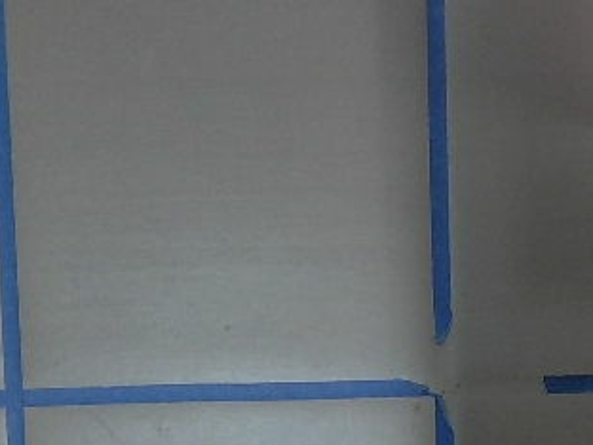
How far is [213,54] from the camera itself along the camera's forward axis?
0.50 meters

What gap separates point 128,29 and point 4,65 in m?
0.07

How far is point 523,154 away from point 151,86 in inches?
8.21

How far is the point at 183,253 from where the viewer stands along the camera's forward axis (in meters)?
0.50

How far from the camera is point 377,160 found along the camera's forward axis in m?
0.49

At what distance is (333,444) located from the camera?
0.49 meters

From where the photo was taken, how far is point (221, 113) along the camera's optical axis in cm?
50.3

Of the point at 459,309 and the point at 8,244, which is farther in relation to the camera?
the point at 8,244

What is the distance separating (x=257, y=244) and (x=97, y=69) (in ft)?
0.42

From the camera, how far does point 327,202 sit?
49.4 centimetres

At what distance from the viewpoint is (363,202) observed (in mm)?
491

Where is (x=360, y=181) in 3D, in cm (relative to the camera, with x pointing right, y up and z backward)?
(3.5, 2.3, -49.1)

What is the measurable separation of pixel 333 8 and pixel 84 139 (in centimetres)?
15.5

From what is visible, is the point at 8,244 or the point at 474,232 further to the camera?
the point at 8,244

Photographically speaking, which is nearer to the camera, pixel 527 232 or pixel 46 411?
pixel 527 232

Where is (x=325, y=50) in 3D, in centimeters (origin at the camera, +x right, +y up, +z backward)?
(1.7, 9.4, -49.6)

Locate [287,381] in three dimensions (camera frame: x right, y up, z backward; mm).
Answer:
(-5, -89, -495)

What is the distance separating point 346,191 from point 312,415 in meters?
0.13

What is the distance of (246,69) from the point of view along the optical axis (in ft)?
1.65

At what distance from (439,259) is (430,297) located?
0.02 metres

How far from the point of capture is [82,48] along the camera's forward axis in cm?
51.4
